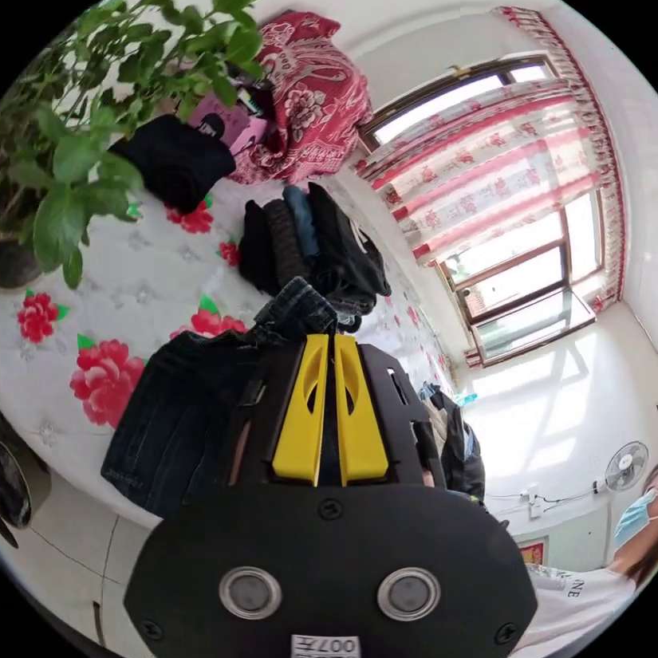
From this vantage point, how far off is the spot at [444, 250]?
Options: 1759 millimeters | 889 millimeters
1759 millimeters
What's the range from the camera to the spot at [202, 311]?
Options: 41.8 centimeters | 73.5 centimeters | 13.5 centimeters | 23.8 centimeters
41.8 centimeters
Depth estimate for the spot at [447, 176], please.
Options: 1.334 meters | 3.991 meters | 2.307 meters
1.334 meters
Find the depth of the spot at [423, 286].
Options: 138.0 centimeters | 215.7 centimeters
215.7 centimeters
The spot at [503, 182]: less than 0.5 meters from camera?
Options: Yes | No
No
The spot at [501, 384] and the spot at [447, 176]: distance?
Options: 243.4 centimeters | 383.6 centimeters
243.4 centimeters
